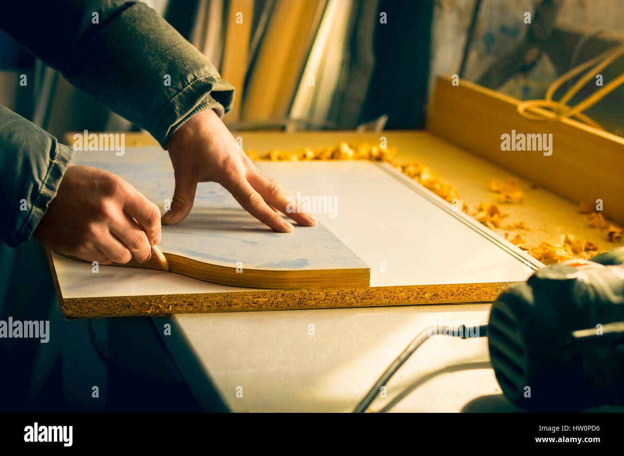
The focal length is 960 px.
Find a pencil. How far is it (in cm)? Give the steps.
Location: (157, 253)
Edges: (135, 218), (169, 270)
Size in the image = sqrt((169 - 135)^2 + (270 - 218)^2) = 62 px
True size ≈ 6.1 cm
Distance = focal length * true size / size in the image = 960 * 6.1 / 62 = 94.5 cm
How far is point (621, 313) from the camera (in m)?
0.73
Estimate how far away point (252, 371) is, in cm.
81.5
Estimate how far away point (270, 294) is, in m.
0.93
